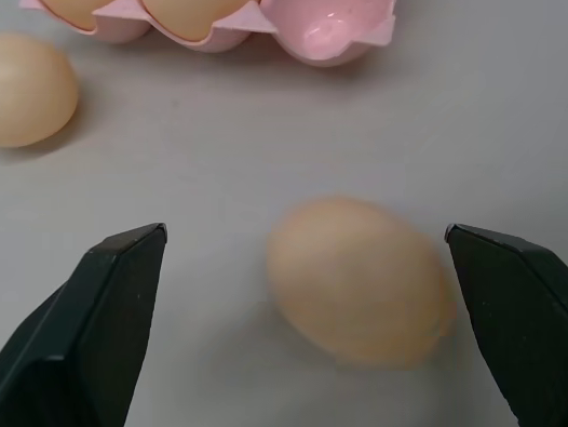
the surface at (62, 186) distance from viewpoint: 14.2 cm
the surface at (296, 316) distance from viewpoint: 10.8 cm
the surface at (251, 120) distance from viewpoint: 14.7 cm
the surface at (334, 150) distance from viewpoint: 13.7 cm
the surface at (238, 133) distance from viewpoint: 14.5 cm
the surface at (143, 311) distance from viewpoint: 8.3 cm
